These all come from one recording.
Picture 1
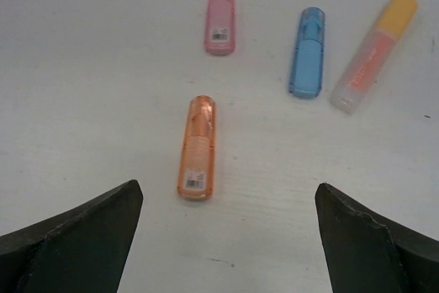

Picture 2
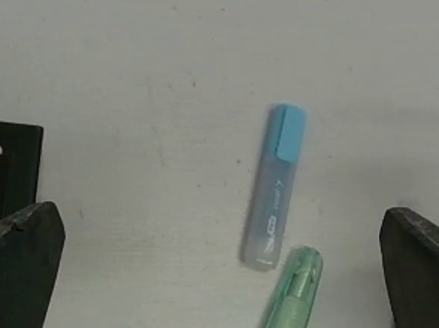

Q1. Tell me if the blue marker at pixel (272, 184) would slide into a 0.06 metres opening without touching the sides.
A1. Yes.

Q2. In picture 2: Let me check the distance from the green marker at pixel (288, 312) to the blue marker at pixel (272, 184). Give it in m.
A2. 0.085 metres.

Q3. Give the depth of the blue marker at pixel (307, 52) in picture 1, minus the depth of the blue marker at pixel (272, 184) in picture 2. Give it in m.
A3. -0.122 metres.

